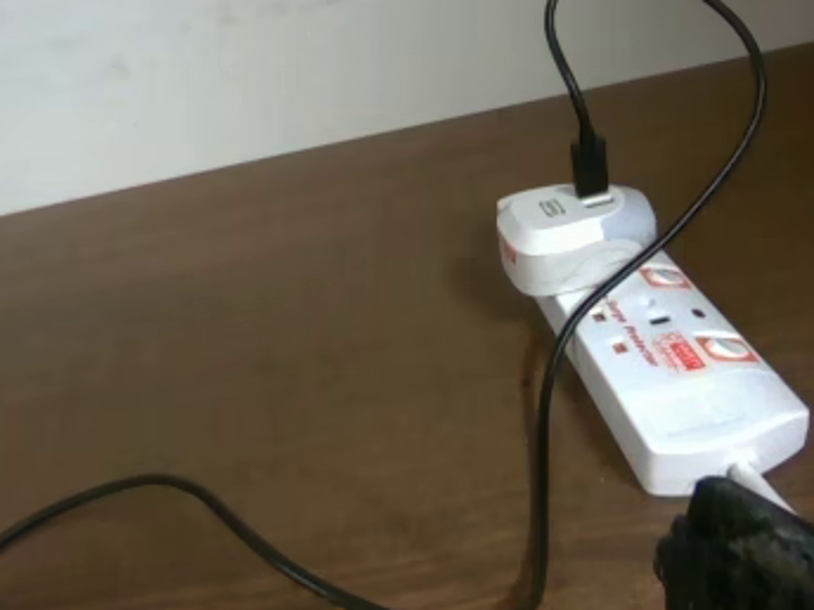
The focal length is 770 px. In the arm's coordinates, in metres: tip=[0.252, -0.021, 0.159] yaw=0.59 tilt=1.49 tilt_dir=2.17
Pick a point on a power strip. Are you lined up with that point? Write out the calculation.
Power strip: at (701, 410)
Spot straight below the gripper: below the picture
Gap right in the picture ≈ 0.115 m
Gap up in the picture ≈ 0.150 m
Picture right, in the arm's axes = (cos(yaw), sin(yaw)) = (cos(0.59), sin(0.59)) = (0.831, 0.556)
Picture up, in the arm's axes = (-sin(yaw), cos(yaw)) = (-0.556, 0.831)
Move = gap right × picture right + gap up × picture up = 0.115 × (0.831, 0.556) + 0.150 × (-0.556, 0.831) = (0.012, 0.189) m
Target = tip + move = (0.252, -0.021) + (0.012, 0.189) = (0.264, 0.168) m
Distance to move = √(0.012² + 0.189²) = 0.189 m
Lined up (within 0.02 m)? 0.189 ≥ 0.02, so no
